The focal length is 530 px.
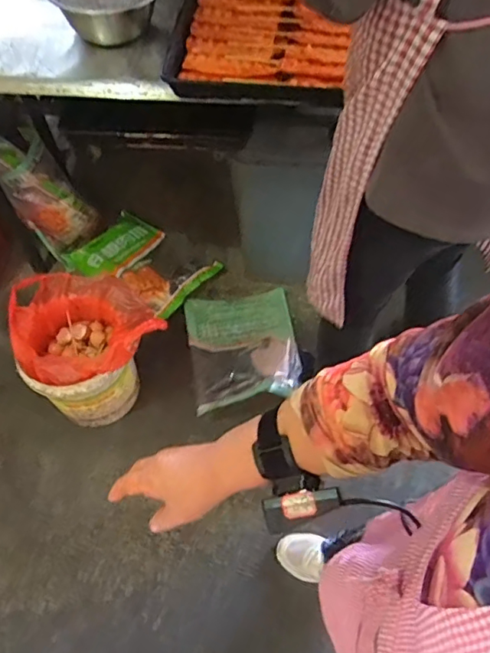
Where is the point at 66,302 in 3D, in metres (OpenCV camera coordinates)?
(-0.439, -0.057, 1.300)

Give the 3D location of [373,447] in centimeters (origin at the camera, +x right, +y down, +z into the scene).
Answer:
(9.9, 9.5, 40.6)

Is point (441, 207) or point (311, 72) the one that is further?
point (311, 72)

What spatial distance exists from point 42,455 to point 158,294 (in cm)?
54.6

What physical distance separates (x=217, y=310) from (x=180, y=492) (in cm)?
107.9

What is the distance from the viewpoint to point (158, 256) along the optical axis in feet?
5.861

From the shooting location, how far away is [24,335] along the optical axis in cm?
121.7

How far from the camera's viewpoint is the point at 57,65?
1.037m

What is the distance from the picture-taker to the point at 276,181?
133.4 cm

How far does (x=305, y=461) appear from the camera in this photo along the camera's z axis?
43.9 cm

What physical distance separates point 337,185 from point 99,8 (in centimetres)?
60.3

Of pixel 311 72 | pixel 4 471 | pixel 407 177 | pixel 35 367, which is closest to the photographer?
pixel 407 177

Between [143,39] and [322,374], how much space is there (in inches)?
35.23

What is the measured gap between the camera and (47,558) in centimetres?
119.2

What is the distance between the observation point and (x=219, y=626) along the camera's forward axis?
1.145 metres

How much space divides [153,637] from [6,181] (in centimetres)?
121.0

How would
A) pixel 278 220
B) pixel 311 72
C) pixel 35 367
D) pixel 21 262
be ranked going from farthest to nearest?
pixel 21 262 → pixel 278 220 → pixel 35 367 → pixel 311 72

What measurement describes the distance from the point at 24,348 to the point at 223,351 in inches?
19.74

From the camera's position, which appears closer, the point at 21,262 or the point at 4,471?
the point at 4,471

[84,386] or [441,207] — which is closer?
[441,207]

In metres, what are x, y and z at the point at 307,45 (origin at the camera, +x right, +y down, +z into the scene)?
(0.116, -0.521, 1.016)

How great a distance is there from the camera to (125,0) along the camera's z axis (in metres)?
0.986

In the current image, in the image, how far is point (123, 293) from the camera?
1.272 meters
